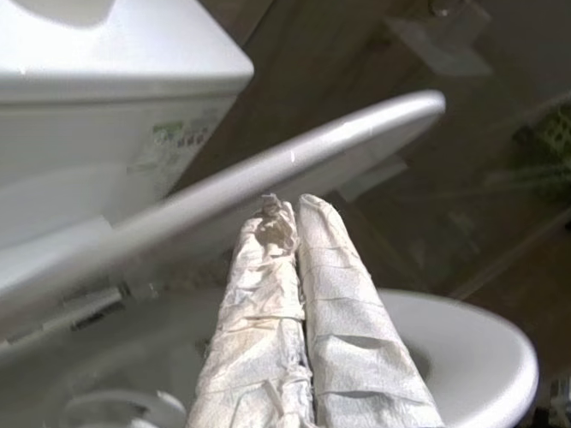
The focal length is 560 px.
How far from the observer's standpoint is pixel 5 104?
370 mm

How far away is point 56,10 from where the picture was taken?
0.413m

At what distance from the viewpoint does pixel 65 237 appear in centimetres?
58.7

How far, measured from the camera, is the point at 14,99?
1.219ft

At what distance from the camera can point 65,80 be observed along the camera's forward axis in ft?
1.295

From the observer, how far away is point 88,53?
41.8cm

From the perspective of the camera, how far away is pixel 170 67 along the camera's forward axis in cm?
48.5

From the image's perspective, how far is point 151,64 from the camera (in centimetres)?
46.6

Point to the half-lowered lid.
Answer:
(202, 190)
